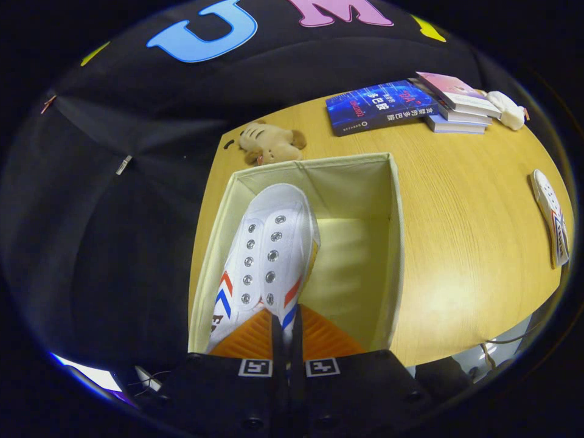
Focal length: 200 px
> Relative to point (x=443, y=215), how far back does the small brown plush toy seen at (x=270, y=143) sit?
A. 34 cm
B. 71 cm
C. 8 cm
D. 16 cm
D
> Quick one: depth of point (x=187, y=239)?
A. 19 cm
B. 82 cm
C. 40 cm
B
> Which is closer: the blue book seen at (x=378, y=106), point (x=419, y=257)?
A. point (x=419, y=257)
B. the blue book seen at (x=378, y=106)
A
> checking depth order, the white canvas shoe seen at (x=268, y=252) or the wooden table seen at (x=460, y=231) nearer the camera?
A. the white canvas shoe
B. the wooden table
A
